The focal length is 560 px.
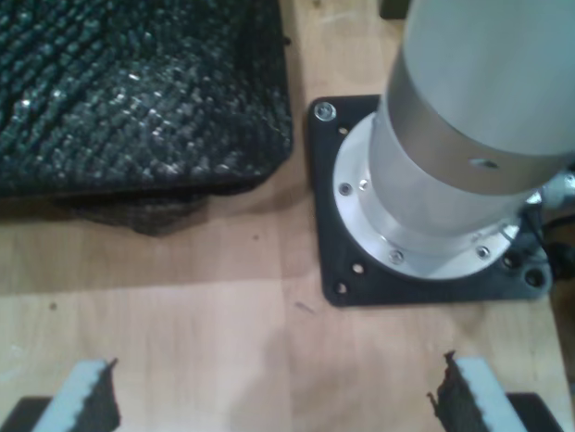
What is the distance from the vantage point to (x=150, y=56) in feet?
0.992

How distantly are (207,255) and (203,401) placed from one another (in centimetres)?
9.0

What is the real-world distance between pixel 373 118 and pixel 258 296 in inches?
5.48

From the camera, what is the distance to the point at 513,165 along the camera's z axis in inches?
8.03

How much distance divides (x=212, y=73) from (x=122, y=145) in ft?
0.198

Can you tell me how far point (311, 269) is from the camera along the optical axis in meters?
0.367

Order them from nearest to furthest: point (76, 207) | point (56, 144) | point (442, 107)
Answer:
1. point (442, 107)
2. point (56, 144)
3. point (76, 207)

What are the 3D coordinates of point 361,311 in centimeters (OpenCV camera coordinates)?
(4.7, 6.1, 36.0)

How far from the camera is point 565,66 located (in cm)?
15.2

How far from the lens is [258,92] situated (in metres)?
0.300

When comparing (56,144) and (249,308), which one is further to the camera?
(249,308)

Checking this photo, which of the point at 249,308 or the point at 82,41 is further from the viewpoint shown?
the point at 249,308

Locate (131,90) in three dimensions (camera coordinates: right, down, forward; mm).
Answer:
(-80, -65, 295)

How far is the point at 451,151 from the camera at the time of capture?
0.219 metres

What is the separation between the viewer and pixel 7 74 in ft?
0.966

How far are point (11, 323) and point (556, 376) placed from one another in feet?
1.110

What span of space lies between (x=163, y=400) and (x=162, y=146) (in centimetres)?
15.5

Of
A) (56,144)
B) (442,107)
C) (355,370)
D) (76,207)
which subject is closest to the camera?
(442,107)

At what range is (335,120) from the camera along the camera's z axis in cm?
39.2

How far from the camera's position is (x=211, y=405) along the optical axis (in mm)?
339

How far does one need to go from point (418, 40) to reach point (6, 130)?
0.666 feet

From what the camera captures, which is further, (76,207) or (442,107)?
(76,207)

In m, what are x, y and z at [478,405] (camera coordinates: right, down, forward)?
(0.036, 0.036, 0.107)
